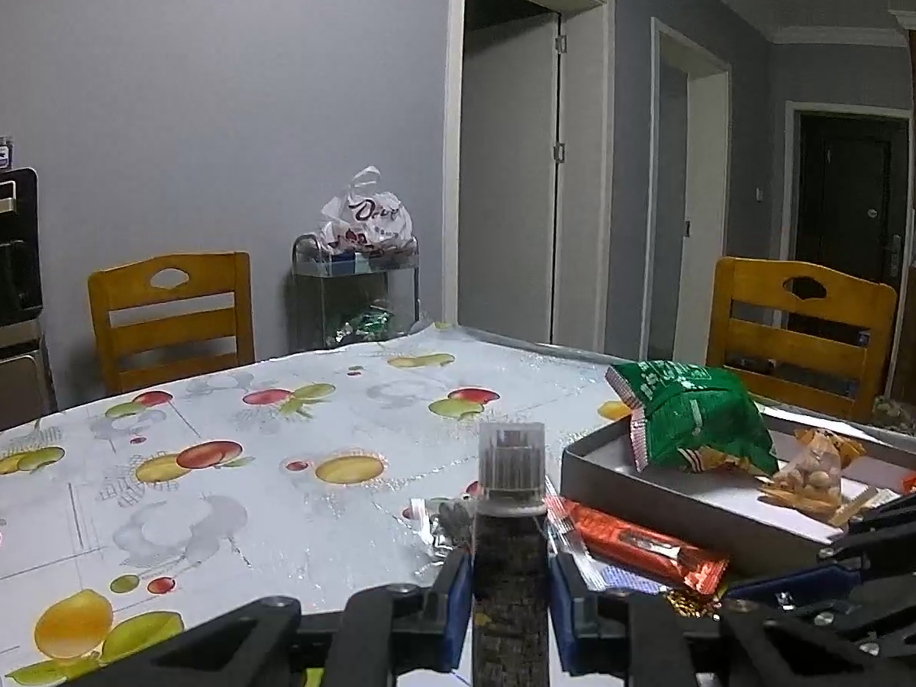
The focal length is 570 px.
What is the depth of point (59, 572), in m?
0.272
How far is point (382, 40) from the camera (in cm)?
148.1
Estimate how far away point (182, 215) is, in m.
1.257
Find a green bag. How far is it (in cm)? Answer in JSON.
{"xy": [693, 417], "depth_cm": 38.7}
